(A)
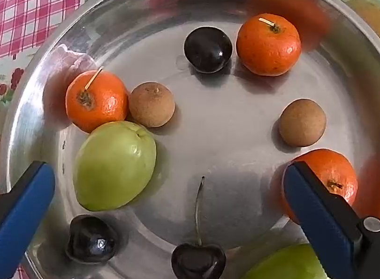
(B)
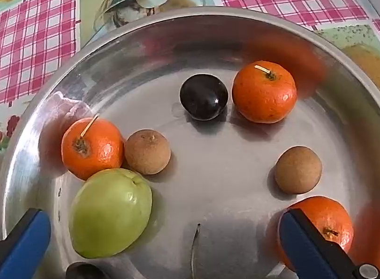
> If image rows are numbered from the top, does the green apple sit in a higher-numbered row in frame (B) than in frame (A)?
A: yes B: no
A
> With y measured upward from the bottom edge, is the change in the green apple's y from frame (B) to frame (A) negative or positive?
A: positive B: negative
A
